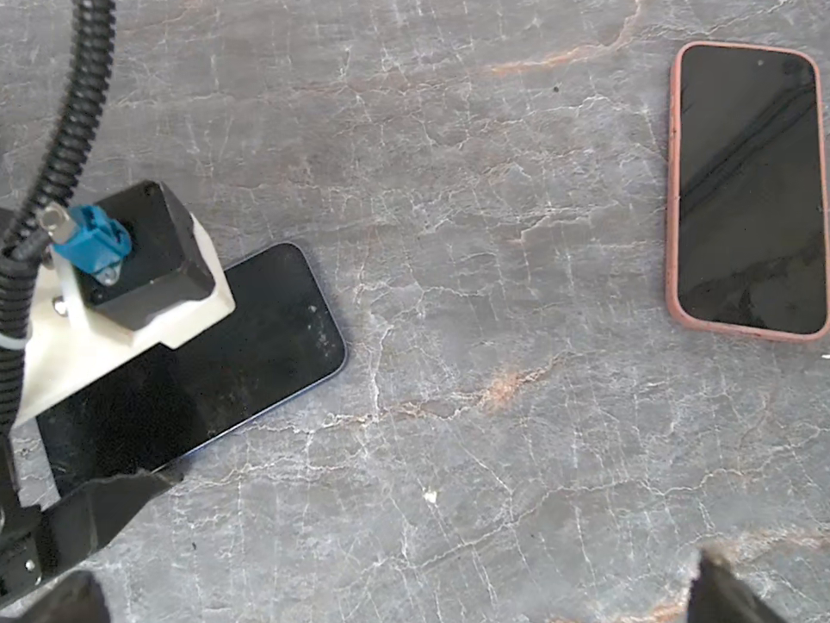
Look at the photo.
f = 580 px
**Question:** Would the pink-cased phone located at [673, 188] need to be nudged right or left to be horizontally centred in the image?
**Answer:** left

**Question:** moving the gripper 20 in forward: do the fingertips end up past the pink-edged phone located at [747, 248]? (yes/no)
**Answer:** yes

**Question:** Would a rightward motion of the gripper carry it toward the pink-edged phone located at [747, 248]? (yes/no)
**Answer:** yes

